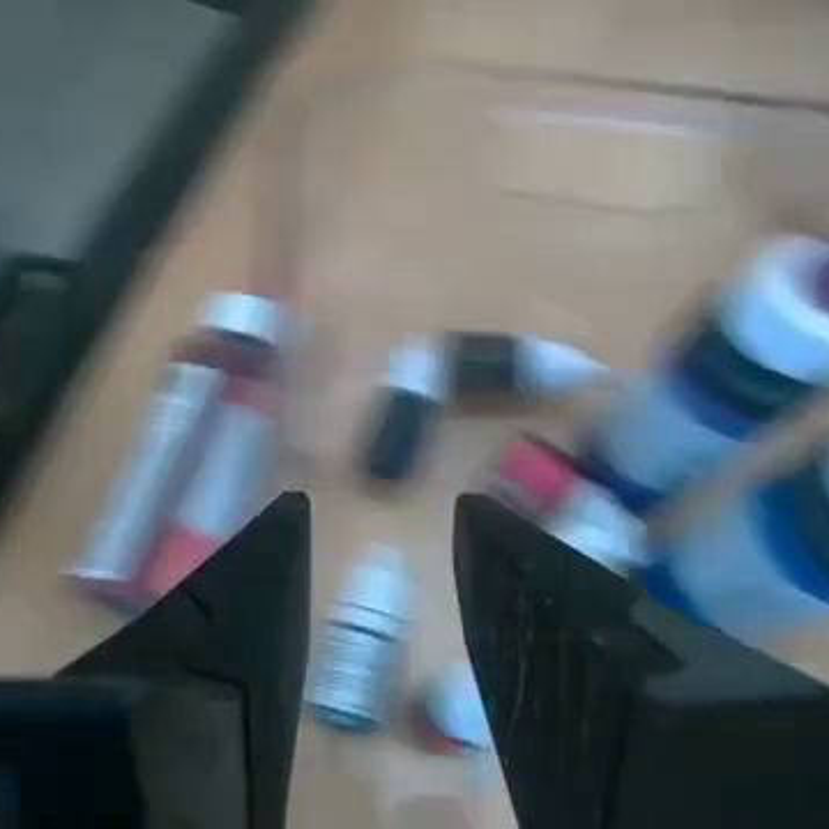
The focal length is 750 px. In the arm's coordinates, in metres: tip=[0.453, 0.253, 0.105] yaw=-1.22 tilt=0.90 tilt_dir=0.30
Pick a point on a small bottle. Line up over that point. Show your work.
Small bottle: at (364, 643)
Going straight down, the gripper lands at: (330, 679)
Gap right in the picture ≈ 0.009 m
Gap up in the picture ≈ 0.010 m
Picture right, in the arm's axes = (cos(yaw), sin(yaw)) = (cos(-1.22), sin(-1.22)) = (0.344, -0.939)
Picture up, in the arm's axes = (-sin(yaw), cos(yaw)) = (0.939, 0.344)
Move = gap right * picture right + gap up * picture up = 0.009 * (0.344, -0.939) + 0.010 * (0.939, 0.344) = (0.012, -0.005) m
Goal = tip + move = (0.453, 0.253) + (0.012, -0.005) = (0.465, 0.248) m
Distance to move = sqrt(0.012^2 + (-0.005)^2) = 0.013 m
Lined up already (within 0.02 m)? 0.013 < 0.02, so yes
